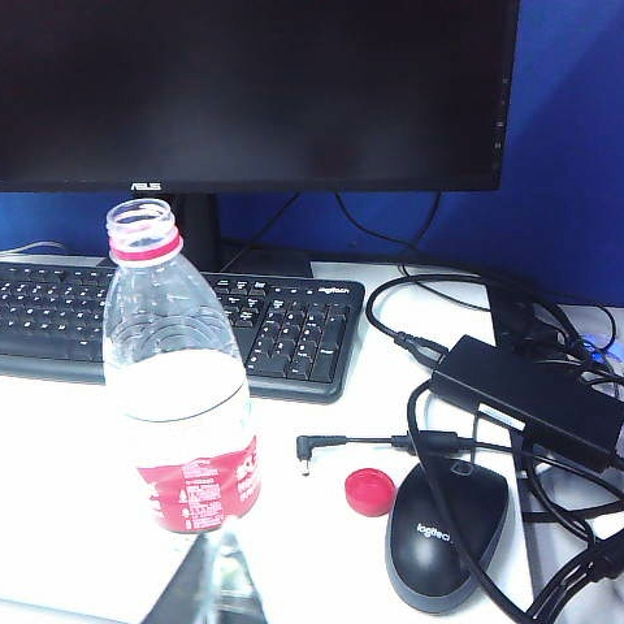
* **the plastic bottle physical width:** 6.8 centimetres
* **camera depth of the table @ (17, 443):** 47.7 centimetres
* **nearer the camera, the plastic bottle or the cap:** the plastic bottle
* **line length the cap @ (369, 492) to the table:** 28.2 centimetres
